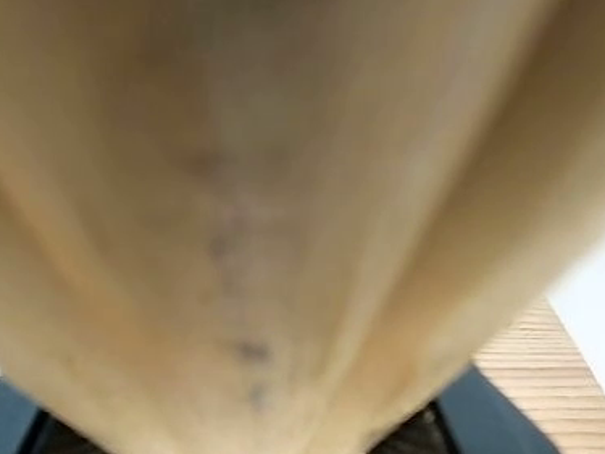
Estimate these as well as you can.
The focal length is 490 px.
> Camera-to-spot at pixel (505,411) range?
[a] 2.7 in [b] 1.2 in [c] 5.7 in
a
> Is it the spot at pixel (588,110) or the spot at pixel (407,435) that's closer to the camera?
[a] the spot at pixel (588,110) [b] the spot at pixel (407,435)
a
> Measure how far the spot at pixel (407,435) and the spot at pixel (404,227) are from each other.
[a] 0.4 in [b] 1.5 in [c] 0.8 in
b
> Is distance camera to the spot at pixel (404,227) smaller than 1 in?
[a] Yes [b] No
b
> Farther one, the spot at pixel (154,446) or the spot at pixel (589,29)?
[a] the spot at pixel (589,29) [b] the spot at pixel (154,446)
b
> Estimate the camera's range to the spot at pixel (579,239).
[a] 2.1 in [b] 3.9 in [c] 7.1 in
a
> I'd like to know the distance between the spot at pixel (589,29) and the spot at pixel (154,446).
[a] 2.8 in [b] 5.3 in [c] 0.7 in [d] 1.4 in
a
